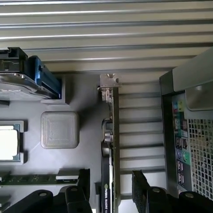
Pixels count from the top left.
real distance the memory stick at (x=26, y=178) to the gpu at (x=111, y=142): 145 millimeters.
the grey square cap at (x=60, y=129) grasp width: 29 millimeters.
